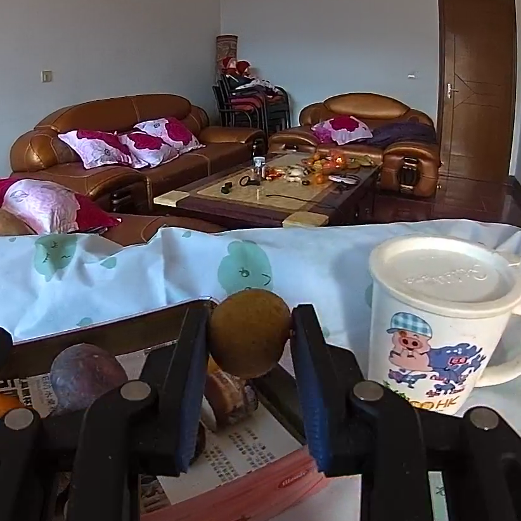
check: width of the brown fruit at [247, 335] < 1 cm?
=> No
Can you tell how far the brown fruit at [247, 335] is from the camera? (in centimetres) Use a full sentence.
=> The photo places the brown fruit at [247, 335] at a depth of 10.8 cm.
